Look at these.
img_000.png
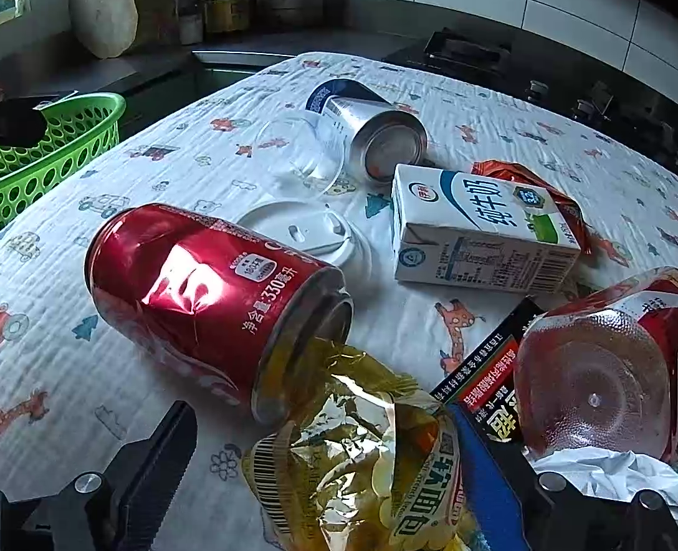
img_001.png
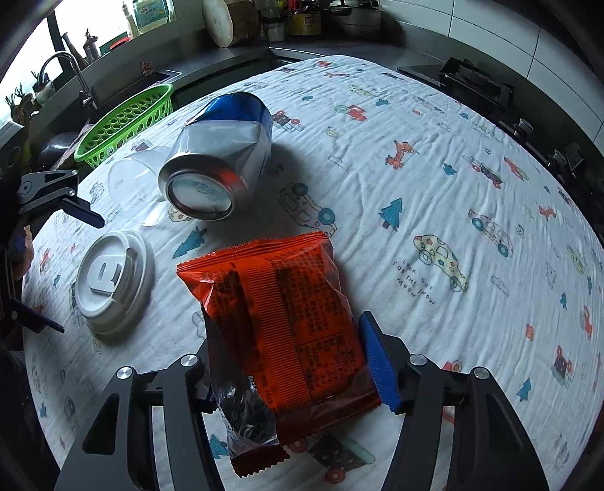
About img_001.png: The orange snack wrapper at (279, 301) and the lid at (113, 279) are 12.8 centimetres apart.
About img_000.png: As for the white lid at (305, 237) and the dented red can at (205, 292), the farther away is the white lid.
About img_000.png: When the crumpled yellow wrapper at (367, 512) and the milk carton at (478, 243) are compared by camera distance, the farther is the milk carton.
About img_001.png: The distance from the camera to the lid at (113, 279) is 12.5 centimetres.
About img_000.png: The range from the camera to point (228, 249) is 13.5 centimetres.
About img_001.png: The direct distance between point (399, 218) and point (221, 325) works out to 13.6 centimetres.
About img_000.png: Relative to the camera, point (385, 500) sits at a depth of 8.5 centimetres.
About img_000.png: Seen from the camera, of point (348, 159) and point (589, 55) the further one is point (589, 55).
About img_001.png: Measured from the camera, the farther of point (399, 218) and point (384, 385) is point (399, 218).
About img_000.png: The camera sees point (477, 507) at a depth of 7.9 centimetres.
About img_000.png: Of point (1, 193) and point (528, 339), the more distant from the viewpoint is point (1, 193).
